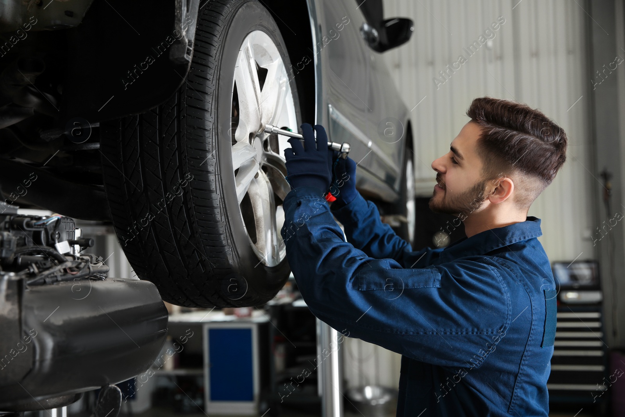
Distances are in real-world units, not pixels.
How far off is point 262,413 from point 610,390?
2.73 meters

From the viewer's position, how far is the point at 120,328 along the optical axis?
64cm

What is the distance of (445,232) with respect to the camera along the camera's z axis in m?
4.42

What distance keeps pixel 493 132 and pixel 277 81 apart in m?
0.48

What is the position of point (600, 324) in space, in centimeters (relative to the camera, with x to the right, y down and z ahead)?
(227, 92, 386)

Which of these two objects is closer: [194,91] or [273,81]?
[194,91]

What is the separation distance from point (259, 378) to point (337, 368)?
2263mm

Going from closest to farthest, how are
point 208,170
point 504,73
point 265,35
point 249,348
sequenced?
point 208,170 < point 265,35 < point 249,348 < point 504,73

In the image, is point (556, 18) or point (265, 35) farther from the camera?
point (556, 18)

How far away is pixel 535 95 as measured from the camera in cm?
457

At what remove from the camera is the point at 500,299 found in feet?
2.86

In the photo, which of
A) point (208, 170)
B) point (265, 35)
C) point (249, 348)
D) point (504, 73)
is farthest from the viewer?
point (504, 73)

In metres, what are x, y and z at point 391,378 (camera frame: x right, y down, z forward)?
(0.75, 1.60, 4.60)

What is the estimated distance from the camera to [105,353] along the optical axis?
0.61 meters

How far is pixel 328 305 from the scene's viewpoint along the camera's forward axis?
873 mm

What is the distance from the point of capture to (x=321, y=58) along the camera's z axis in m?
1.15

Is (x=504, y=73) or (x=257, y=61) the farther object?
(x=504, y=73)

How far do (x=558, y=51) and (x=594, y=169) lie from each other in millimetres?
1153

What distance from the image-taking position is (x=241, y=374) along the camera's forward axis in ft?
12.9

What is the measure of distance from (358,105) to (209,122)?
74cm

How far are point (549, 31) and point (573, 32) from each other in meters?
0.21

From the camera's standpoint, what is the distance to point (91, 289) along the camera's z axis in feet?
2.08

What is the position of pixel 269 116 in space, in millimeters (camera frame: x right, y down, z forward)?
(-93, -201, 1065)
